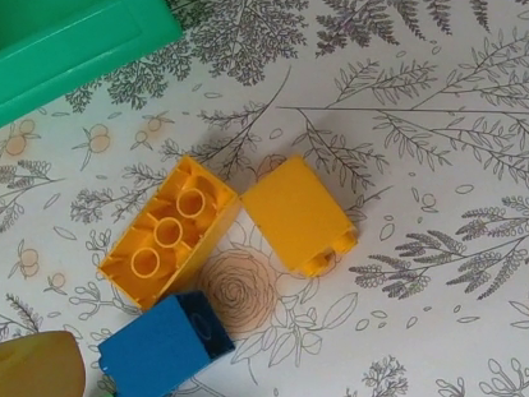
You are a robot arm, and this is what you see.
1. To increase the gap between the upturned orange-yellow brick at 168,229 and the plain orange-yellow brick at 299,212 by moving only the upturned orange-yellow brick at 168,229, do I sweep it left or right in the image?
Left.
2. Between the claim that the plain orange-yellow brick at 299,212 is further left than the upturned orange-yellow brick at 168,229 and the claim that the upturned orange-yellow brick at 168,229 is further left than the plain orange-yellow brick at 299,212, which is correct, the first claim or the second claim?
The second claim.
